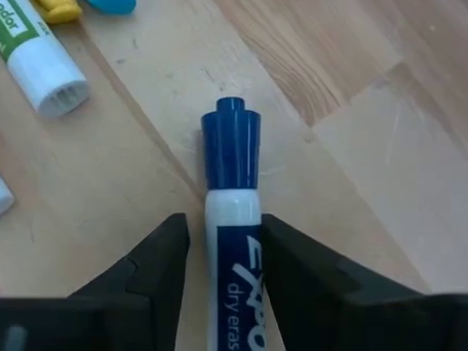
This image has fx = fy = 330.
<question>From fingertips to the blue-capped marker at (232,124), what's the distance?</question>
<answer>3.5cm</answer>
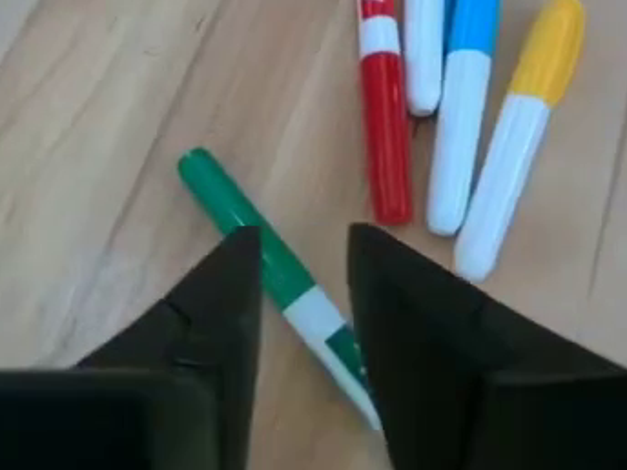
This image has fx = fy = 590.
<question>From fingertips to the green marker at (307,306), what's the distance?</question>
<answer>3.4cm</answer>
